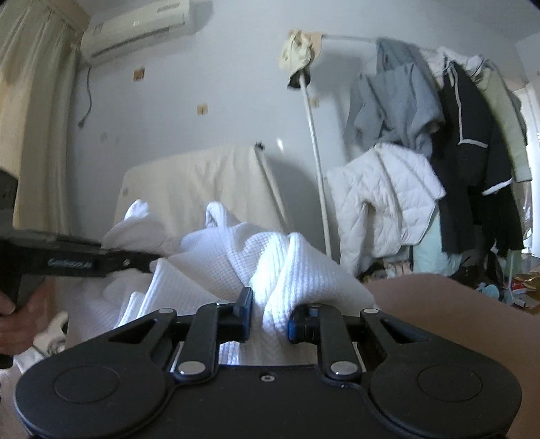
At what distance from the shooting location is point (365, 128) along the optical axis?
4.143 feet

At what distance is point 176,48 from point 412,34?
178.0cm

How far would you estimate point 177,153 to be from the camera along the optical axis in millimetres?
1334

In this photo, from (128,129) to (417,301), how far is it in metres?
1.602

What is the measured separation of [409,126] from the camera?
113.2 centimetres

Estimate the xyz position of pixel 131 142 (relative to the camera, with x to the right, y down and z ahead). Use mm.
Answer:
(-795, -454, 1306)

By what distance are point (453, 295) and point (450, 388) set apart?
2.377ft

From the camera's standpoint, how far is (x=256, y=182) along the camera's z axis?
3.497ft

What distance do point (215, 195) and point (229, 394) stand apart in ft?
3.317

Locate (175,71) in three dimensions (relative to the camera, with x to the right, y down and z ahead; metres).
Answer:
(-0.560, -0.901, 1.320)

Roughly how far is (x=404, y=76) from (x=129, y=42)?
1.650 m

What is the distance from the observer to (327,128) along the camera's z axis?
56.43 inches

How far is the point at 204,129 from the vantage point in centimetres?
134.8

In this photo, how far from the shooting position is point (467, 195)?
1.084 metres

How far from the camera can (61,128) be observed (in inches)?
43.36

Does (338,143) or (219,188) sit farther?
(338,143)

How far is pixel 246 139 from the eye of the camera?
1.370 meters

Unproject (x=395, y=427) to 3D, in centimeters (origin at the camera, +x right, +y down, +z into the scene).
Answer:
(2.5, 4.0, 3.4)

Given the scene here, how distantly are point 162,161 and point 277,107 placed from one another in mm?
718

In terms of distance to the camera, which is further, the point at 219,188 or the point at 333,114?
the point at 333,114
